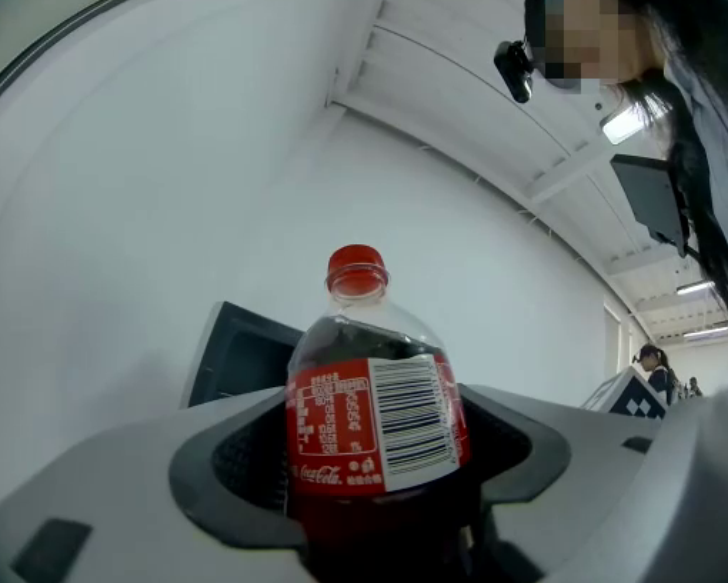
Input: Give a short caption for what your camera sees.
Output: Cola bottle at a gripper in a white room
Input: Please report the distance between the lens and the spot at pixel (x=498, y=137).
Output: 4.4 ft
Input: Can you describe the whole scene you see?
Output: A Coca-Cola bottle with a red label and dark liquid stands between the grey and black parts of your gripper. Behind it are white walls and a white ceiling with bright lights. A person with long dark hair is partly visible at the top right, and someone else can be seen farther back on the right.
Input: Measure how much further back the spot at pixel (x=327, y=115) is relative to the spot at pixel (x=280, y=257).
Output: 0.9 ft
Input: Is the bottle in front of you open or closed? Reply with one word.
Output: Closed
